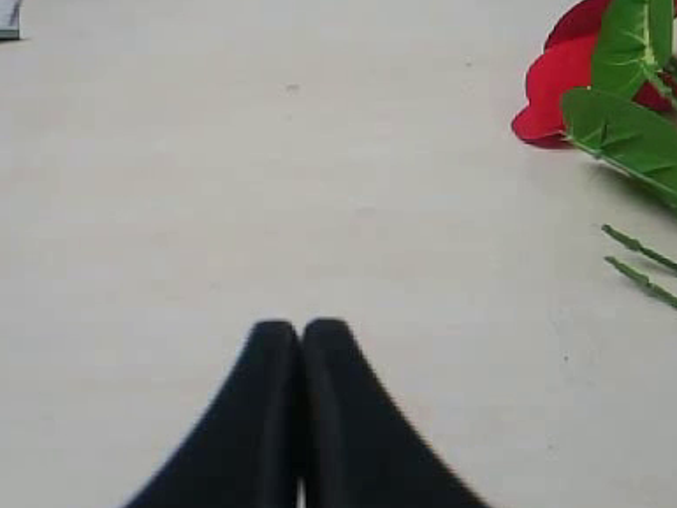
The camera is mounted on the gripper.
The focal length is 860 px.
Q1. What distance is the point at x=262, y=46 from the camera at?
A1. about 535 millimetres

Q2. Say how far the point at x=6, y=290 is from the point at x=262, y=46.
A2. about 241 millimetres

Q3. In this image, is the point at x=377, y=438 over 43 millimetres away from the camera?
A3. yep

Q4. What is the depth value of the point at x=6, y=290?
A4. about 368 millimetres

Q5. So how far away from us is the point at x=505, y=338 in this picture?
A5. about 345 millimetres

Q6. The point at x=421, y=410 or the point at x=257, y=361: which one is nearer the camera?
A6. the point at x=257, y=361

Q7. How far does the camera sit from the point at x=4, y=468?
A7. about 302 millimetres

